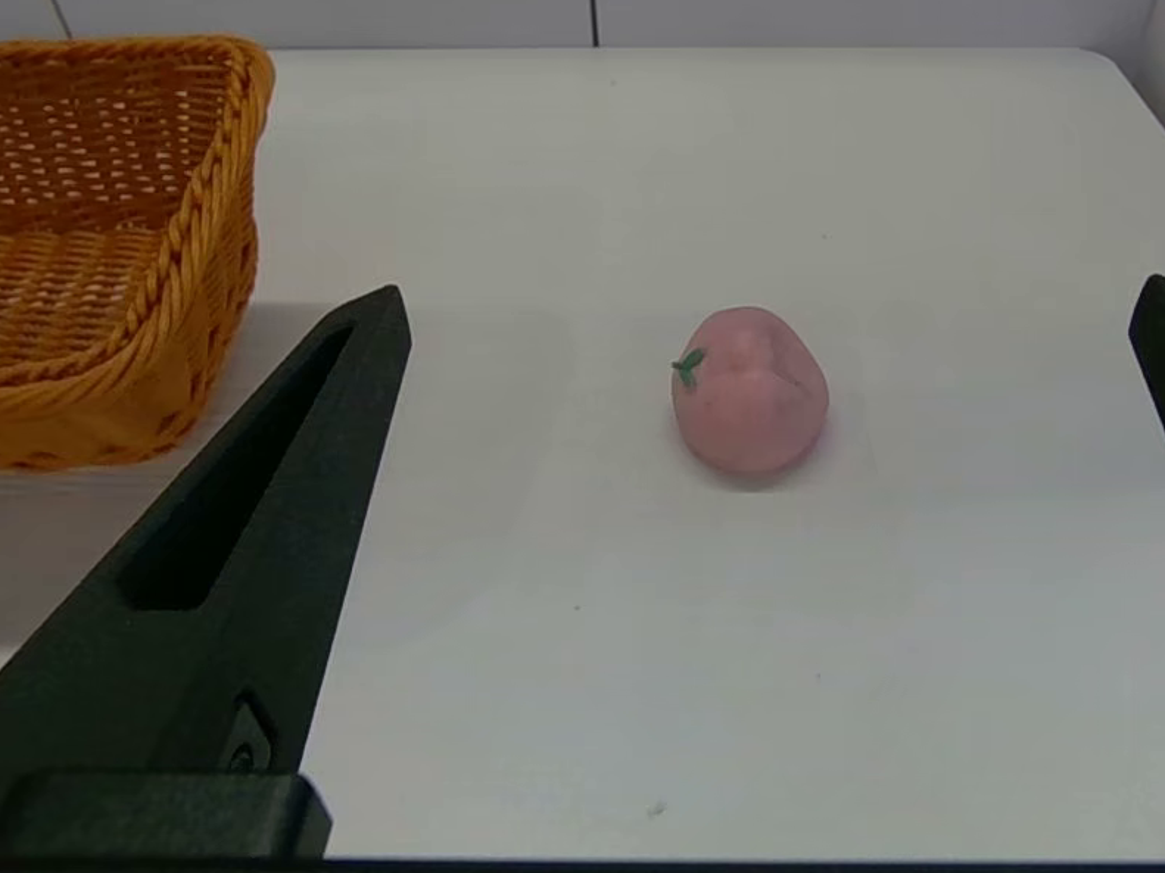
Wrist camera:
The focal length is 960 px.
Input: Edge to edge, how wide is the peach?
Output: 7.8 cm.
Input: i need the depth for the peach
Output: 44.0 cm.
